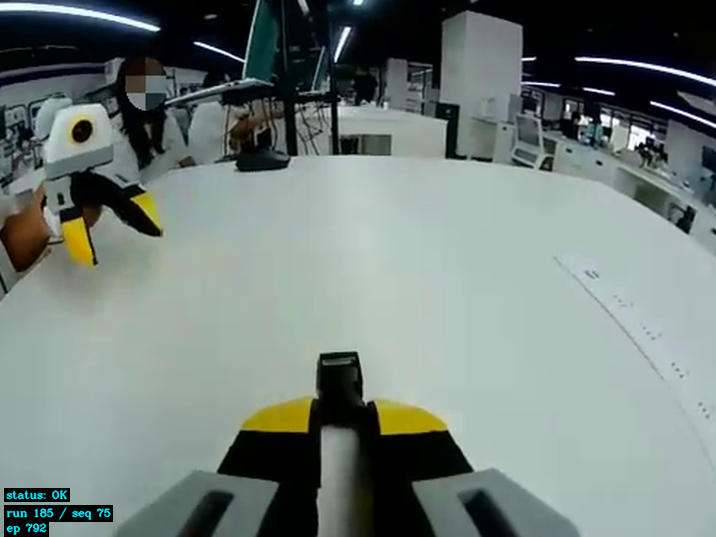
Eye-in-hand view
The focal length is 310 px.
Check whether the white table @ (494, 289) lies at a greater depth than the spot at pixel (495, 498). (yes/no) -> yes
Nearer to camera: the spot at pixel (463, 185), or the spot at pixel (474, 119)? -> the spot at pixel (463, 185)
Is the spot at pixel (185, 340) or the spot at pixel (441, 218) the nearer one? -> the spot at pixel (185, 340)
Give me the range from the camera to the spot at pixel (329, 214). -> 33 cm
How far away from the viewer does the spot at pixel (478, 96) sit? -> 382 cm
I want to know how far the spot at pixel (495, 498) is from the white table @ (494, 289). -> 18 cm
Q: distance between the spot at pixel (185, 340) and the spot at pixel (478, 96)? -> 489 cm
